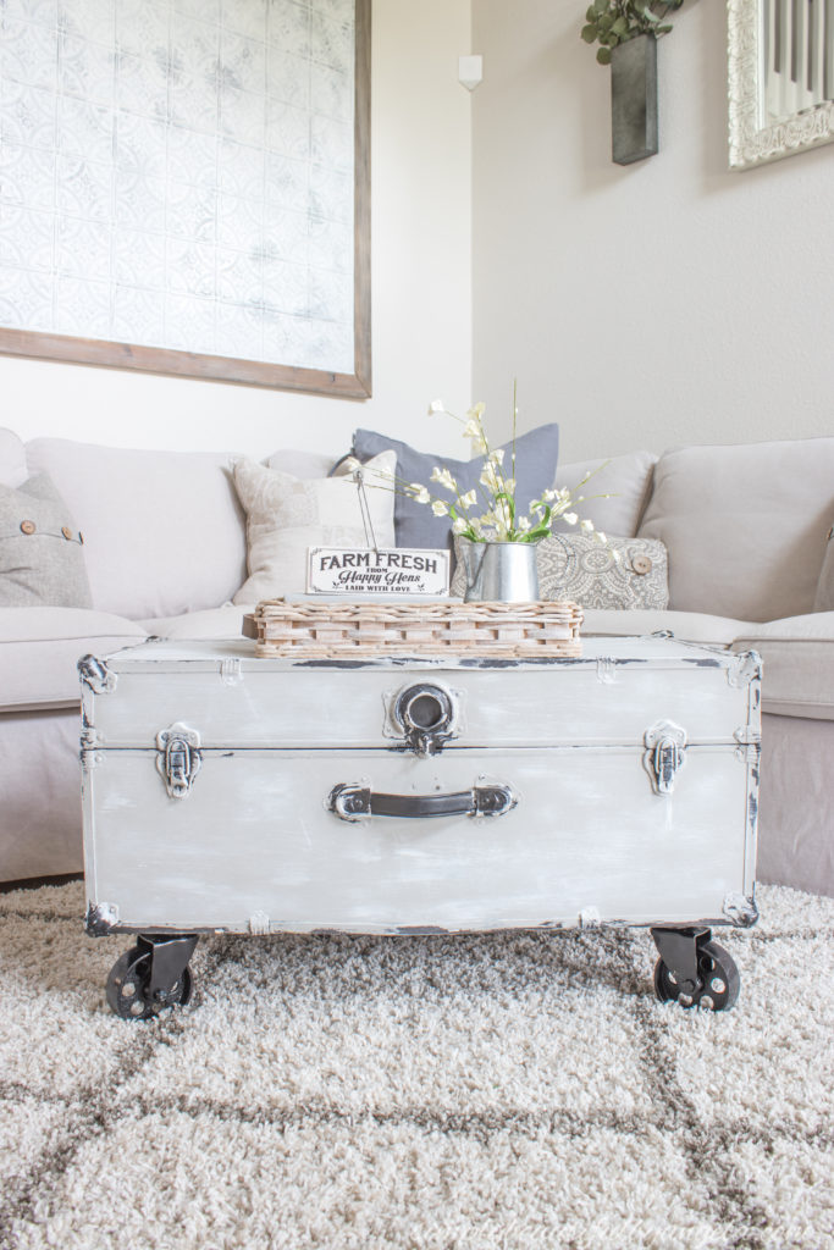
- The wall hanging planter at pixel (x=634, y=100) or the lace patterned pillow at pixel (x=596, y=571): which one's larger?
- The lace patterned pillow
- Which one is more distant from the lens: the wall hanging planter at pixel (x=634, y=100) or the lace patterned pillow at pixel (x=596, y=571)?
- The wall hanging planter
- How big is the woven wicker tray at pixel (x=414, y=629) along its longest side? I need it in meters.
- 0.44 m
